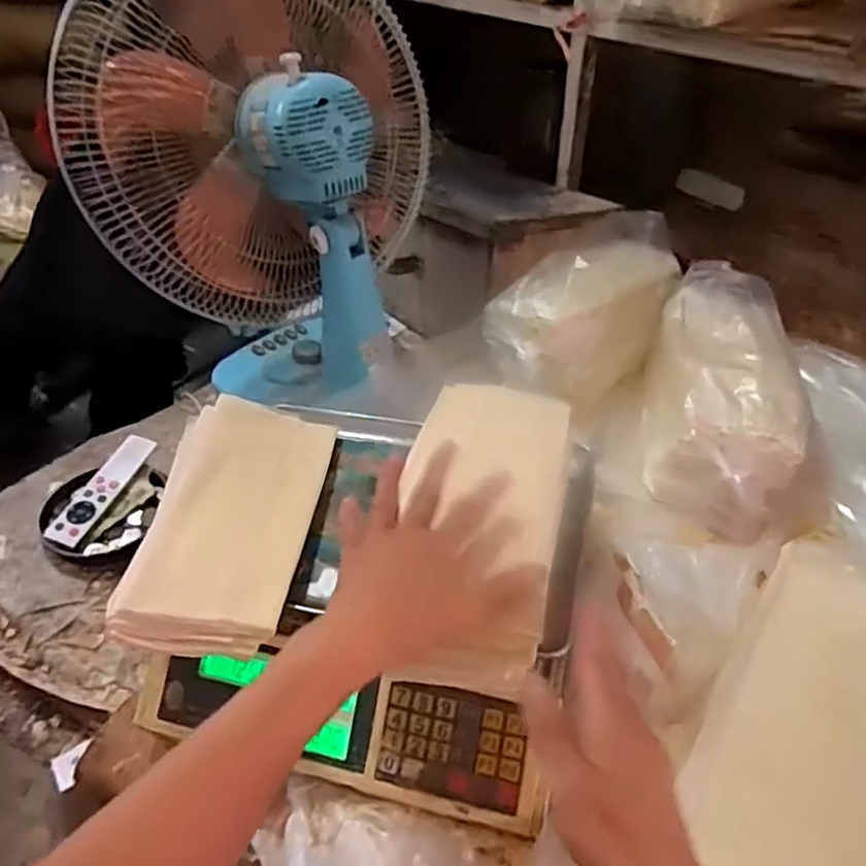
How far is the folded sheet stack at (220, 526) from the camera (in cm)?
59.6
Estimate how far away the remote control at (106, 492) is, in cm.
77.5
